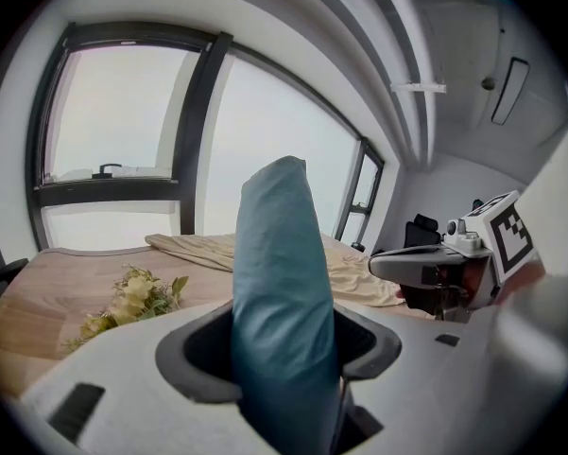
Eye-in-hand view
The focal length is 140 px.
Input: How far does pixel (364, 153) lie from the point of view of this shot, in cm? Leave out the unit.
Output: 152.0
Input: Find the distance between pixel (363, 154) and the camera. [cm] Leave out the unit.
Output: 152.0
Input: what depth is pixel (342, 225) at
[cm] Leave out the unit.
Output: 178.1
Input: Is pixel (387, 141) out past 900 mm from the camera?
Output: yep
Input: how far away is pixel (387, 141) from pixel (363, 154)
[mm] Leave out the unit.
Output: 328
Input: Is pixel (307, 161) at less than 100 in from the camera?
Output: yep
